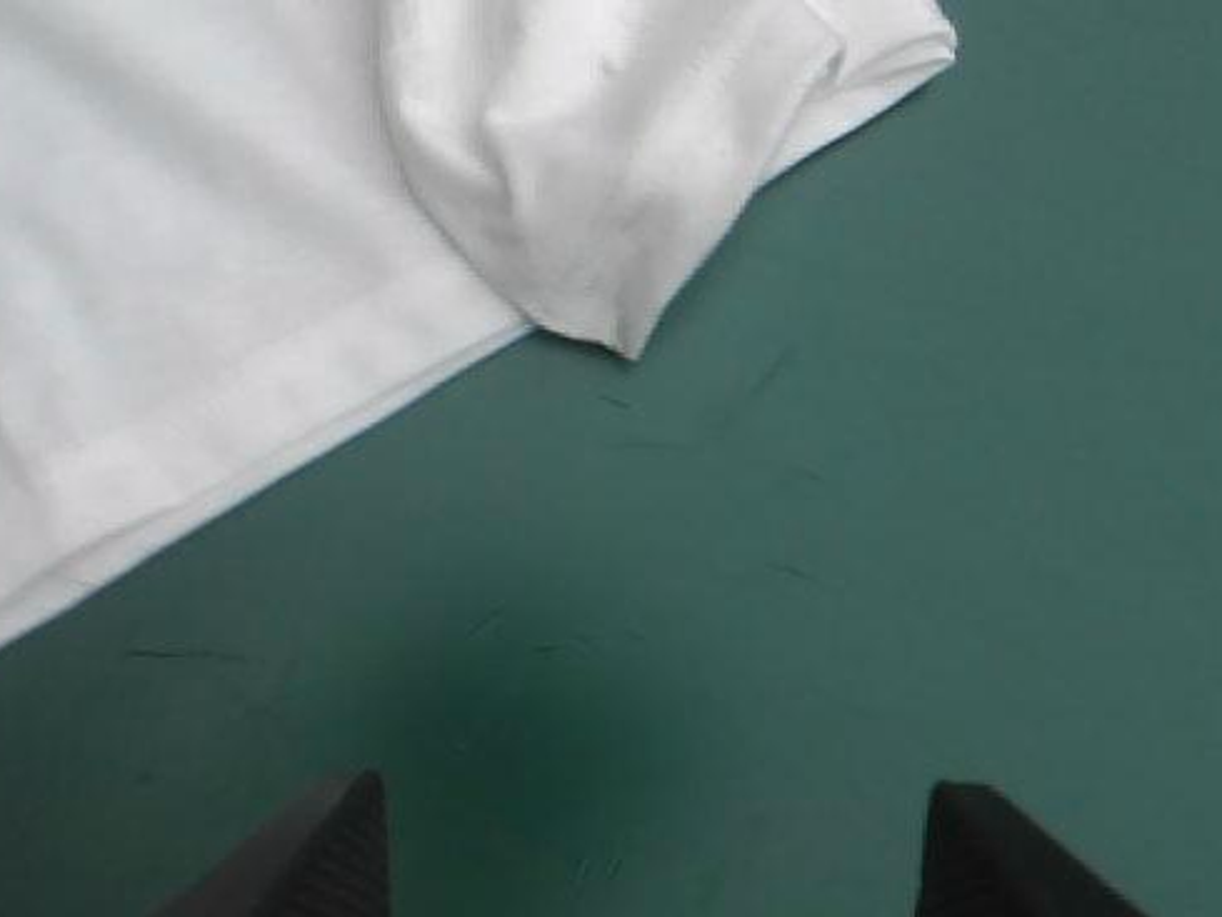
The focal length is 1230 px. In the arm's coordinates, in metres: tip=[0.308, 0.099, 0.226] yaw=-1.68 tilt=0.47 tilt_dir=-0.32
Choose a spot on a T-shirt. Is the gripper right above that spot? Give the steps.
T-shirt: pixel (143, 276)
Where the gripper would land: (572, 755)
Gap right in the picture ≈ -0.092 m
Gap up in the picture ≈ 0.099 m
Picture right, in the arm's axes = (cos(yaw), sin(yaw)) = (cos(-1.68), sin(-1.68)) = (-0.109, -0.994)
Picture up, in the arm's axes = (-sin(yaw), cos(yaw)) = (0.994, -0.109)
Move = gap right · picture right + gap up · picture up = -0.092 · (-0.109, -0.994) + 0.099 · (0.994, -0.109) = (0.108, 0.081) m
New position = tip + move = (0.308, 0.099) + (0.108, 0.081) = (0.416, 0.180) m
Length of the move = √(0.108² + 0.081²) = 0.135 m
Lined up (within 0.02 m)? 0.135 ≥ 0.02, so no
